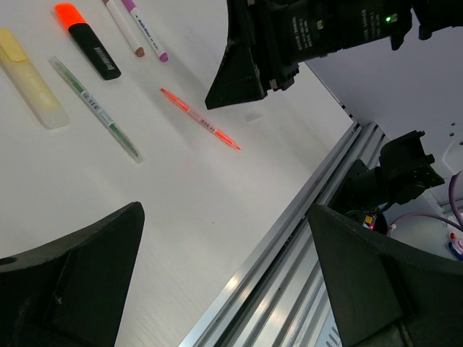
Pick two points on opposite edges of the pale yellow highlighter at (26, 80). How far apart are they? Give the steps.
Real size ≈ 2.5 cm
Opposite edges: (17, 87), (38, 73)
Apparent size = √((38 - 17)² + (87 - 73)²) = 25 px
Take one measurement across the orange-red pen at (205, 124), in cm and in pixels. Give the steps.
Real size ≈ 13.8 cm
Opposite edges: (161, 89), (239, 150)
Apparent size = √((239 - 161)² + (150 - 89)²) = 99 px
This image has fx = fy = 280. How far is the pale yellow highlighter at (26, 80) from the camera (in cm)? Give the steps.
Distance = focal length · real size / apparent size = 280 · 2.5 / 25 = 28.0 cm
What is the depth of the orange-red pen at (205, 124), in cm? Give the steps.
Distance = focal length · real size / apparent size = 280 · 13.8 / 99 = 39.0 cm
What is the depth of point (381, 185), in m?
0.457
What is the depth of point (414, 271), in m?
0.067
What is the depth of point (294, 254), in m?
0.387
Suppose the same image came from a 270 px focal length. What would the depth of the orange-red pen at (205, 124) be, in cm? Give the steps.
Distance = focal length · real size / apparent size = 270 · 13.8 / 99 = 37.6 cm
